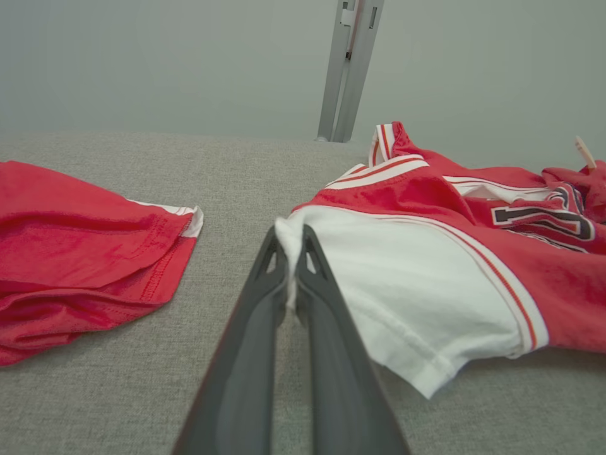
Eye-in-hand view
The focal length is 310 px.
The z-distance from the camera to the white cloth at (414,297) is 133 mm.
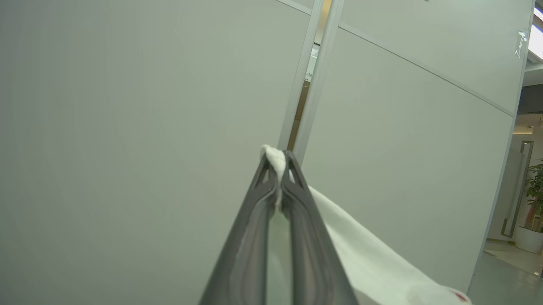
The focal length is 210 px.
The z-distance from the camera to the point at (473,157) is 791 mm.
